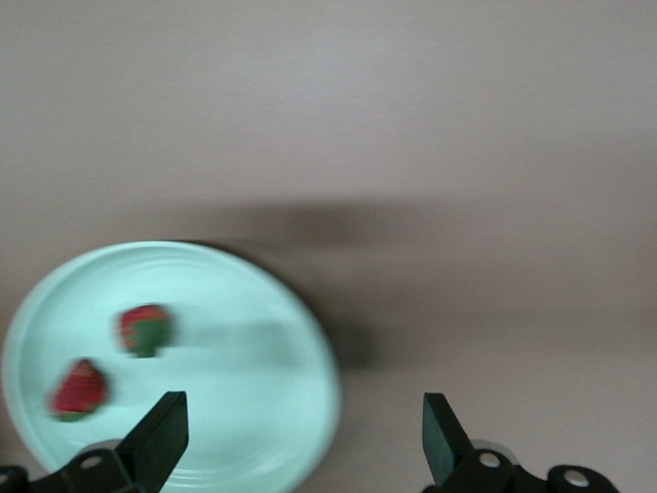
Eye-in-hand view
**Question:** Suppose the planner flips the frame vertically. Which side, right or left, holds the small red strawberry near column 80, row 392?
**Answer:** left

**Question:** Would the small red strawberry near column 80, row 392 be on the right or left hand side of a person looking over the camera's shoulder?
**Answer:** left

